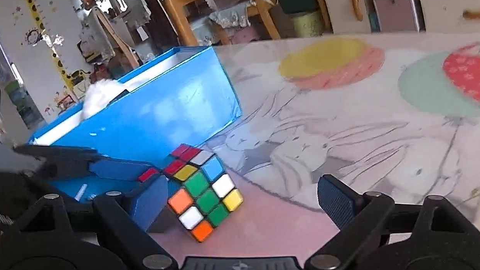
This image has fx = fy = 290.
The depth of the colour puzzle cube @ (203,194) relative to the blue box @ (182,97), from the camera's perspective: closer.
In this shot, the vertical image direction of the colour puzzle cube @ (203,194) with respect to the blue box @ (182,97) is down.
